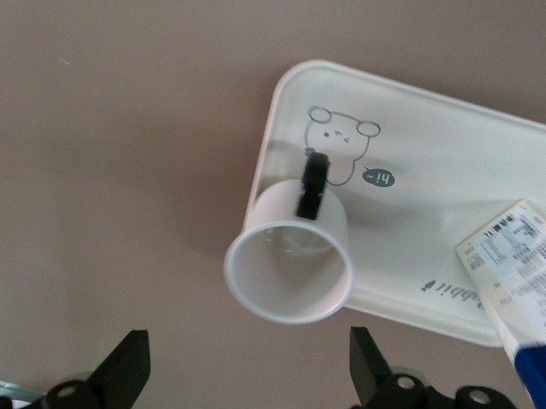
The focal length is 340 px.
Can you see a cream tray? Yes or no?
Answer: yes
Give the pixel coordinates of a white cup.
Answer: (290, 259)
